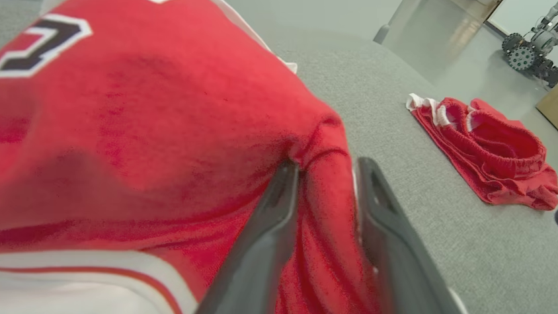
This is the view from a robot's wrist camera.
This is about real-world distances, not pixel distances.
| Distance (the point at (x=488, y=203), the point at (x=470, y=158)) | 5.0 centimeters |
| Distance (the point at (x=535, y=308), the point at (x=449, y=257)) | 9.5 centimeters |
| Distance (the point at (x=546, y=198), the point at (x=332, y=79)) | 26.9 centimeters |
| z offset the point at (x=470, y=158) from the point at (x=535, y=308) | 8.2 centimeters |
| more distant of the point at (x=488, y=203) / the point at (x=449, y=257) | the point at (x=488, y=203) |
